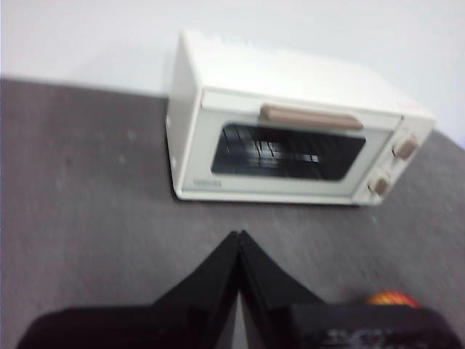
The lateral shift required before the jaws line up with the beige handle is 4 inches right.
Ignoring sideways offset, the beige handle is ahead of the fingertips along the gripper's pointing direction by 12 inches.
